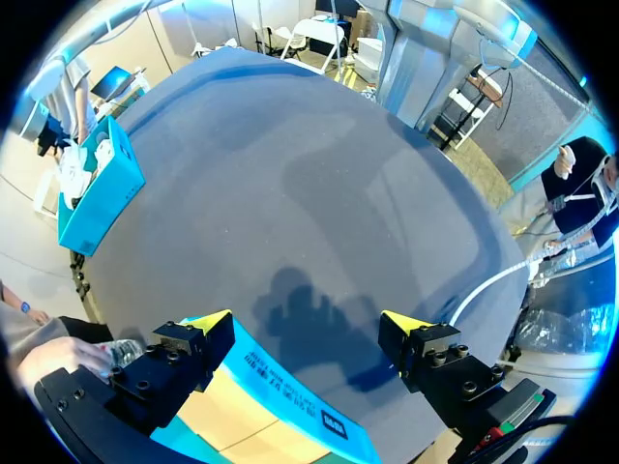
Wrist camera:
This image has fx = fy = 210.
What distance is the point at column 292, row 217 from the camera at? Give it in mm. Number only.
384
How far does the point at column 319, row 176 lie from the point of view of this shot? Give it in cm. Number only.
41.1
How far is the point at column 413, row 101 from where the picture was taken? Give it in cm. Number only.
63.2
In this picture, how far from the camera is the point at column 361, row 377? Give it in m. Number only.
0.300
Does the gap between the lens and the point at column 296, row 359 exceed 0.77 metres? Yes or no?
no
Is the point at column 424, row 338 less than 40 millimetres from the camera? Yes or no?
no
